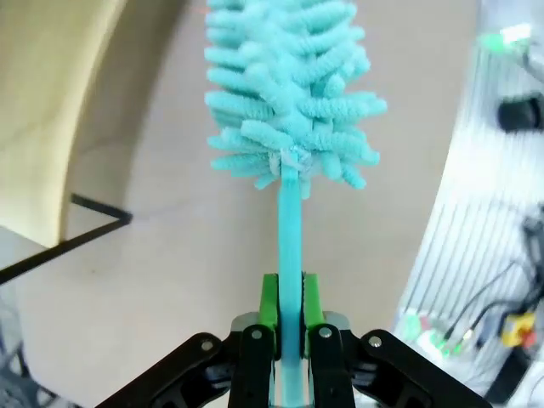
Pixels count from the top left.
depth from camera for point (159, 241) 38.2cm
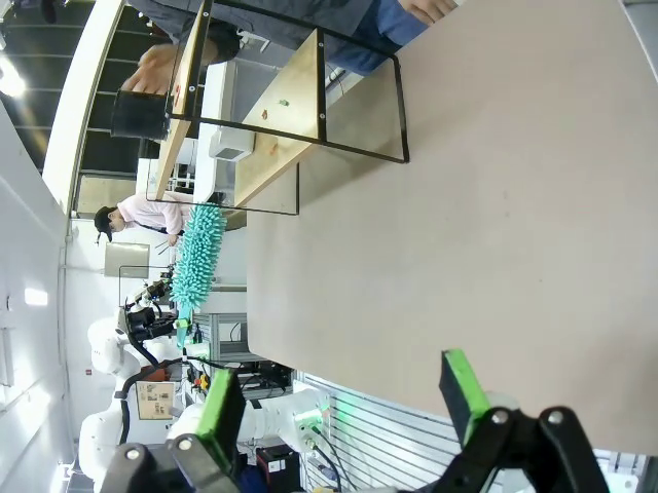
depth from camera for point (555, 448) 7.5cm
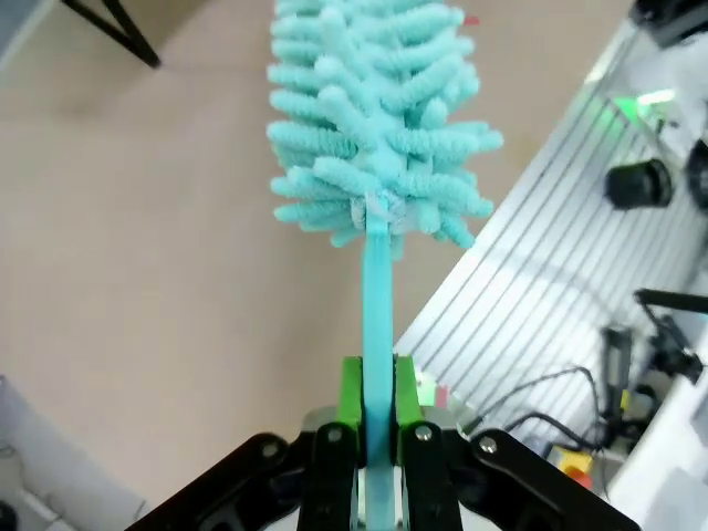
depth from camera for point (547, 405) 59.7cm
